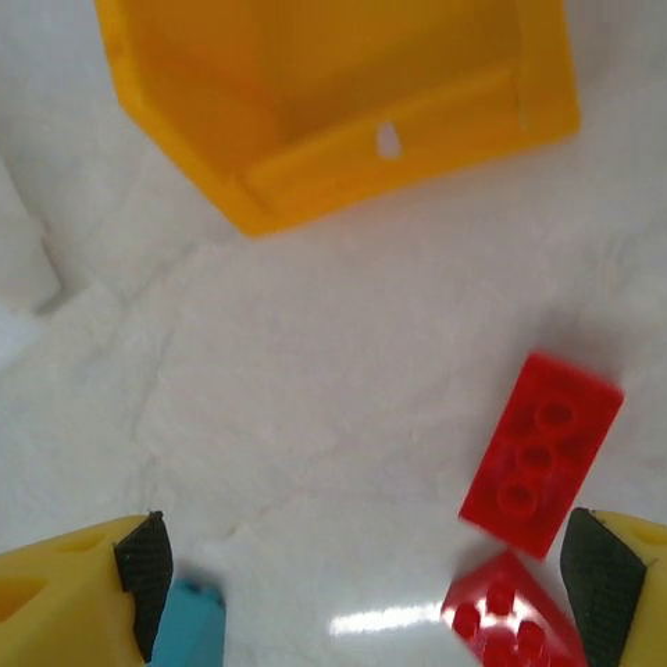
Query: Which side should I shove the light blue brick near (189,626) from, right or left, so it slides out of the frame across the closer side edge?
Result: Right
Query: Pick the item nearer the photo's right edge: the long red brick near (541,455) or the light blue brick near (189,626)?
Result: The long red brick
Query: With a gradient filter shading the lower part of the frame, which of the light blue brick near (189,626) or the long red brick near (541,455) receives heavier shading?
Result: The light blue brick
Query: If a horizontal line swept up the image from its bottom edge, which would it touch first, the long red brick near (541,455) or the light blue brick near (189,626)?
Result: The light blue brick
